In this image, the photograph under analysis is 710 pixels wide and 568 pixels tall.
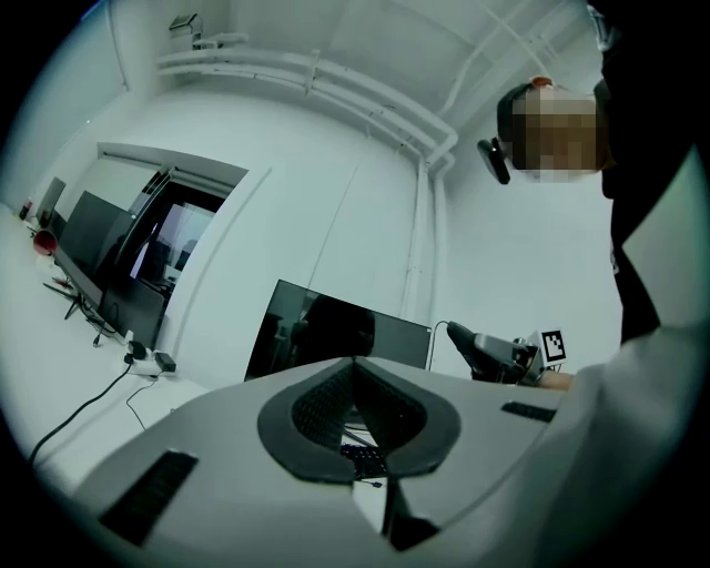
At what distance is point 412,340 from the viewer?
0.612 m

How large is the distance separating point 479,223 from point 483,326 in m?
0.774

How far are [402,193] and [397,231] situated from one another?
373 mm

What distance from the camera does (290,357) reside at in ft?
1.519

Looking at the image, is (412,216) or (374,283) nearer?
(374,283)

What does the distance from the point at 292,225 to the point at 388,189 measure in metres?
0.762

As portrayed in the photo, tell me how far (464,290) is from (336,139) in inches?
58.68

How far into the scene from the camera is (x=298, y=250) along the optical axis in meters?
0.780

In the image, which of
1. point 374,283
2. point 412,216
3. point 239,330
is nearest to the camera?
point 239,330

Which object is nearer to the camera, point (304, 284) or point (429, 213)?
point (304, 284)

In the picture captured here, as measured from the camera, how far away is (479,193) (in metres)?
1.126

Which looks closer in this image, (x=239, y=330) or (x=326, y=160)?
(x=239, y=330)

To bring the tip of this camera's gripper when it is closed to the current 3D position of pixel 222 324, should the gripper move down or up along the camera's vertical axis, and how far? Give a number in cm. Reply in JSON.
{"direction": "down", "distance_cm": 13.1}

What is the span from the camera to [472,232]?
1130 millimetres

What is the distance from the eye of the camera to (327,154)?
39.64 inches

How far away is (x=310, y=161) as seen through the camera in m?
0.936

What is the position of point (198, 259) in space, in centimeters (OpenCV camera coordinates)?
(-67.5, -9.1, 57.3)

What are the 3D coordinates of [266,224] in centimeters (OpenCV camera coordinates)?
(-42.5, -27.2, 74.9)

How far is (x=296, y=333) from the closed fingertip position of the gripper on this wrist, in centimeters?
43.5

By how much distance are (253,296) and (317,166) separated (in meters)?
0.873

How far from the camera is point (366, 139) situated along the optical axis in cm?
122.3

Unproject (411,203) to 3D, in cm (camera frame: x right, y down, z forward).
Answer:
(43.7, -58.3, 117.8)

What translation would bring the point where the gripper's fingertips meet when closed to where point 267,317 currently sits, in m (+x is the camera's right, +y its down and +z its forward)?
(-0.268, 0.062, 0.362)

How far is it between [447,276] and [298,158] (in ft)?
4.496

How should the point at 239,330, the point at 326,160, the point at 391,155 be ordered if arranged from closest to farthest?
the point at 239,330, the point at 326,160, the point at 391,155

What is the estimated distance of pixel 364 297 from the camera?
2.776ft

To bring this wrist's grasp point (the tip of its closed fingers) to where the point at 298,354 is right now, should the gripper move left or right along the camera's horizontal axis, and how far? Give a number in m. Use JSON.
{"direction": "left", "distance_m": 0.174}
